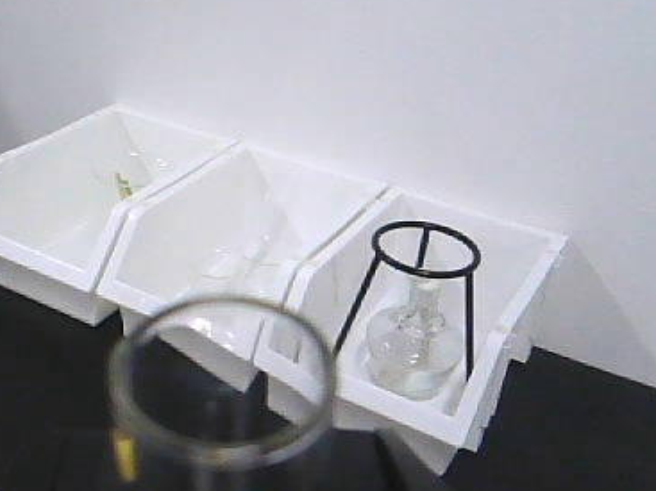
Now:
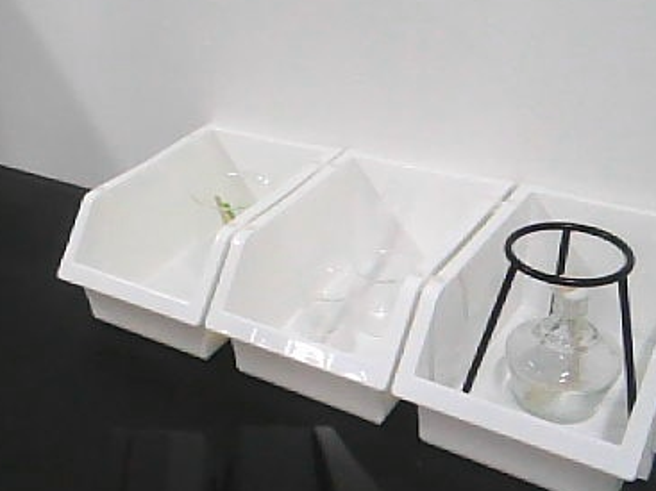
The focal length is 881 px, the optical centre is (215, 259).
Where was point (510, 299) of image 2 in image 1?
[374, 286]
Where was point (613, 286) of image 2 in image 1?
[461, 280]
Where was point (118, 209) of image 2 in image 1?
[20, 178]
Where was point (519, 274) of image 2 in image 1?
[382, 264]
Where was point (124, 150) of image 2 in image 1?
[29, 122]
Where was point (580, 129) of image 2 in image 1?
[447, 140]
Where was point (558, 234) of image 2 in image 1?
[419, 232]
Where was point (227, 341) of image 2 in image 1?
[117, 309]
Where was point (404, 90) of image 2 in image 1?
[298, 90]
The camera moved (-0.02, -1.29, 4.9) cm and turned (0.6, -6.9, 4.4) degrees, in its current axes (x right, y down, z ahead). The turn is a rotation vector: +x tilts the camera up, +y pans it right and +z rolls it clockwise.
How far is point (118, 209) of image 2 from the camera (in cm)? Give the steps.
Match in image 1: (20, 178)
Lens distortion: small
With the camera's turn undone = (20, 178) rotated by (-0.6, 6.9, -4.4) degrees = (124, 200)
Shift in y = 200 − 209 = -9 px, too small to triangulate
Estimated depth ≈ 80.5 cm
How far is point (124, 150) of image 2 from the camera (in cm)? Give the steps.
Match in image 1: (29, 122)
Lens distortion: small
With the camera's turn undone = (29, 122) rotated by (-0.6, 6.9, -4.4) degrees = (128, 144)
Shift in y = 144 − 150 = -6 px, too small to triangulate
Estimated depth ≈ 100.3 cm
